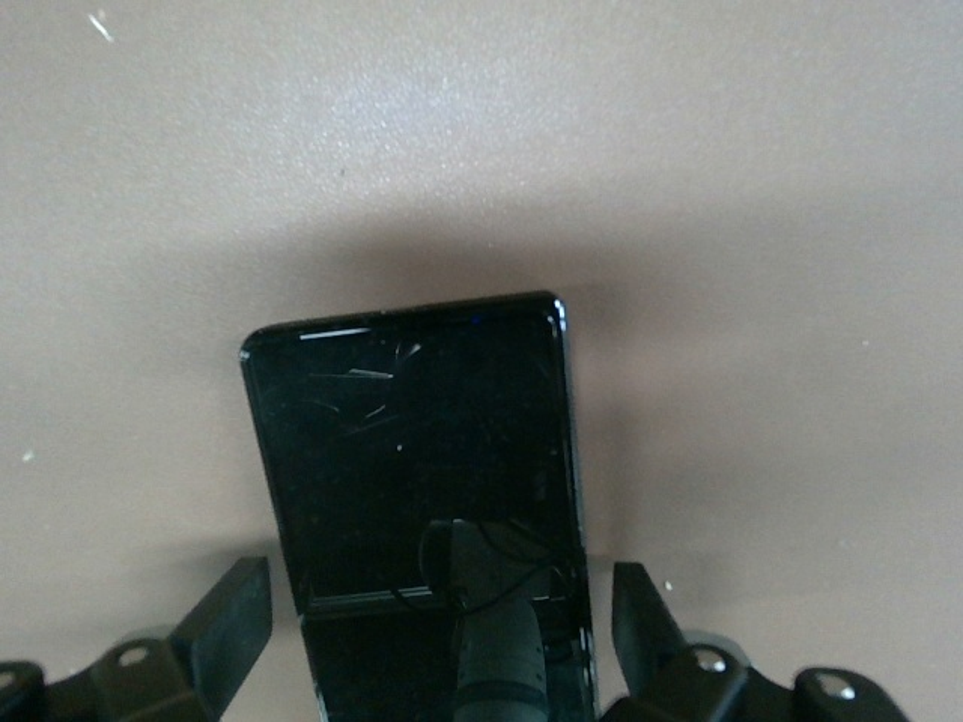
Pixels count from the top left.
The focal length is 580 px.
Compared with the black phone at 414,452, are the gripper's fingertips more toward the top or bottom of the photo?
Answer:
bottom
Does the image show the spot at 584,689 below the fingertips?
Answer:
yes
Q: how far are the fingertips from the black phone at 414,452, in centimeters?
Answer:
5.4
